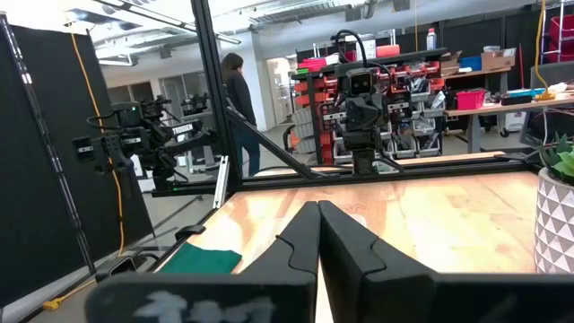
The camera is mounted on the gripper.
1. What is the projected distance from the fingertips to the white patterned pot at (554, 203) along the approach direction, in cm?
Still 17.0 cm.
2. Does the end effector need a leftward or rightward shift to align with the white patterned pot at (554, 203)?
I'd say right.
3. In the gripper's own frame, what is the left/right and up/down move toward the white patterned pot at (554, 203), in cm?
Go 26.5 cm right and 8.8 cm down.
